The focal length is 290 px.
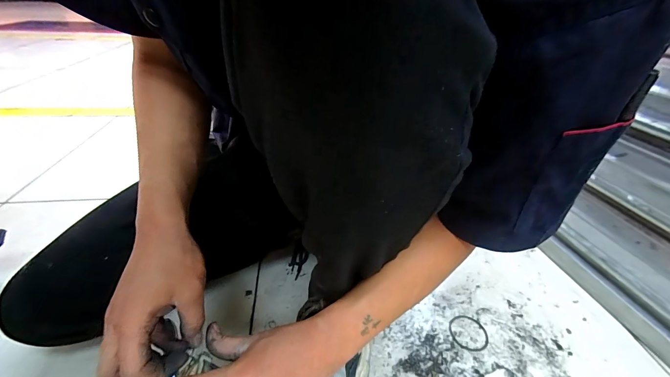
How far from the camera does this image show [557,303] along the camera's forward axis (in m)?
0.51

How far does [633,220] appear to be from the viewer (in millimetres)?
454

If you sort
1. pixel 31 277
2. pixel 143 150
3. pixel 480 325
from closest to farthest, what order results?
pixel 143 150 → pixel 31 277 → pixel 480 325

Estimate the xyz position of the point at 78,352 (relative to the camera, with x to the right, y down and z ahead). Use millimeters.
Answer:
(-380, 243, 424)

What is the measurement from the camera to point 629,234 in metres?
0.47

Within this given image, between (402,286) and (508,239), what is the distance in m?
0.12

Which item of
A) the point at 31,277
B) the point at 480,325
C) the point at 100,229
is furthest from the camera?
the point at 480,325

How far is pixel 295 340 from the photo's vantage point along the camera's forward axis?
266 millimetres

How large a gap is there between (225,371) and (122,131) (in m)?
1.24

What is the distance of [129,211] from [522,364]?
25.05 inches

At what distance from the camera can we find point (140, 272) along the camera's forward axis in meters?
0.24

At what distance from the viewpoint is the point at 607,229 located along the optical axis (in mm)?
494

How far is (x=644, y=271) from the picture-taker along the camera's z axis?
1.478 ft

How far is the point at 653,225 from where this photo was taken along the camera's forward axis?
430 mm

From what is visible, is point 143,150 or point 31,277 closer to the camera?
point 143,150

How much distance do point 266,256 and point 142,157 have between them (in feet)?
1.05

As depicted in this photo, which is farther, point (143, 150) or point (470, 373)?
point (470, 373)

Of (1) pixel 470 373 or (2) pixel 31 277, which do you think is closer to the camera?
(2) pixel 31 277

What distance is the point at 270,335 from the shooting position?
27.0cm

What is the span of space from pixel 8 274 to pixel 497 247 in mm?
811

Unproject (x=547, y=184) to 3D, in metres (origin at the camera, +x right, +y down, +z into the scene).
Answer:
(0.170, -0.003, 0.228)

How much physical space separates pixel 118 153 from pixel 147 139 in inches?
37.90

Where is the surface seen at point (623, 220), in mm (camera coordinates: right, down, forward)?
(474, 53, 469)
